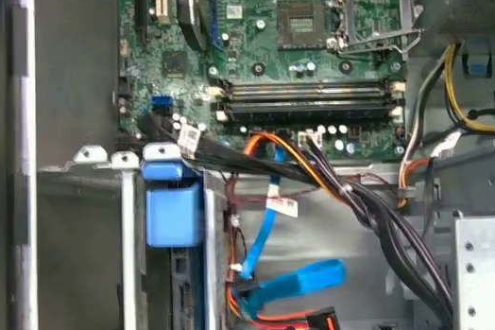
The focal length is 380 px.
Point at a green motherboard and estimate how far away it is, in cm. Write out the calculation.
Location: (267, 23)
Edge pixels: (120, 66), (404, 66)
Apparent size = 404 - 120 = 284 px
True size ≈ 24.4 cm
Depth = focal length × true size / apparent size = 380 × 24.4 / 284 = 32.6 cm
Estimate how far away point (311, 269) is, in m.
0.207
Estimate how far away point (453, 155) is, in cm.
23.3
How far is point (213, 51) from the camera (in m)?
0.321
